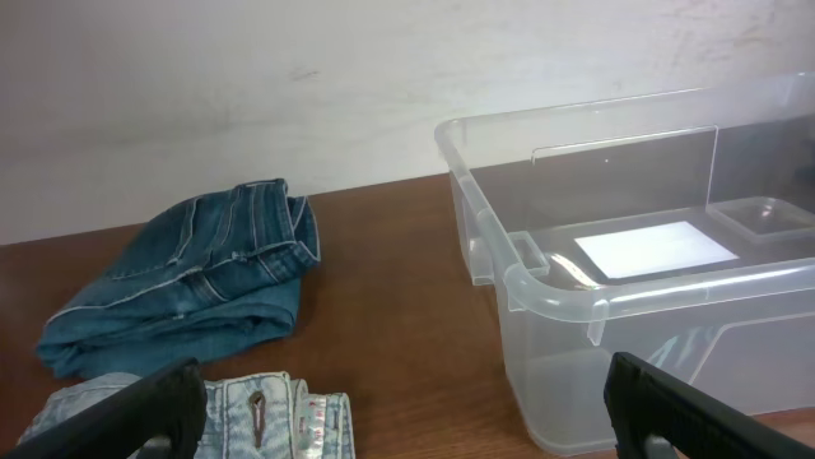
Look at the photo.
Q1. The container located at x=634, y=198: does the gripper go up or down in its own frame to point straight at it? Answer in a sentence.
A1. To aim directly at the container located at x=634, y=198, the end effector must shift, in its own frame, down.

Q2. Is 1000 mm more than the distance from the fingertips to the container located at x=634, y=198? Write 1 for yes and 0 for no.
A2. 1

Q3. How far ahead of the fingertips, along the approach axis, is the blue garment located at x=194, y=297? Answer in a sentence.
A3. Along where the gripper points, the separation between its tips and the blue garment located at x=194, y=297 is 21.1 cm.

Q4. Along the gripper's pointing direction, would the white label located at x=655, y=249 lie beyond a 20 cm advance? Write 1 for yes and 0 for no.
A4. 1

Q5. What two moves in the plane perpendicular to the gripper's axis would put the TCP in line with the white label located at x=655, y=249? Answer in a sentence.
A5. The in-plane displacement from the gripper axis to the white label located at x=655, y=249 amounts to 24.2 cm right and 12.2 cm down.

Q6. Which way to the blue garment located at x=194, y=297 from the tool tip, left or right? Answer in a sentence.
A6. To grasp the blue garment located at x=194, y=297, the jaws have to slide left.

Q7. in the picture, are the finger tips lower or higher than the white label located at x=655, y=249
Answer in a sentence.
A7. In the picture, the finger tips appear lower than the white label located at x=655, y=249.

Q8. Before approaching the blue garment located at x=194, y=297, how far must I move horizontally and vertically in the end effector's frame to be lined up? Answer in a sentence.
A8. To line the gripper up with the blue garment located at x=194, y=297 in its own frame, it should move 17.8 cm left and 12.8 cm down.

